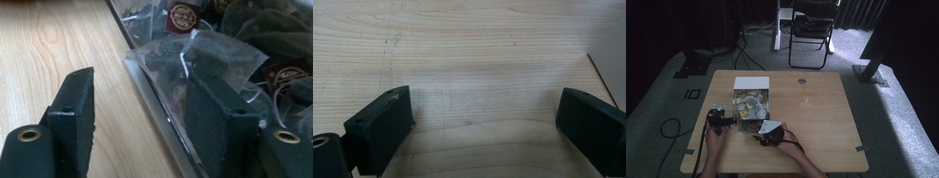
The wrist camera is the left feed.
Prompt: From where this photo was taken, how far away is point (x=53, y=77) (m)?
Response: 0.202

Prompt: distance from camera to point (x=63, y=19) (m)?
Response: 0.238

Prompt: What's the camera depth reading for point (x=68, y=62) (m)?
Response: 0.213

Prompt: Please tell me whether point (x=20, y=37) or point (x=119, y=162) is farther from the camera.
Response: point (x=20, y=37)

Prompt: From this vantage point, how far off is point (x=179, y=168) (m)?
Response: 0.189

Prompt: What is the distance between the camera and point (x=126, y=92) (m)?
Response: 0.212

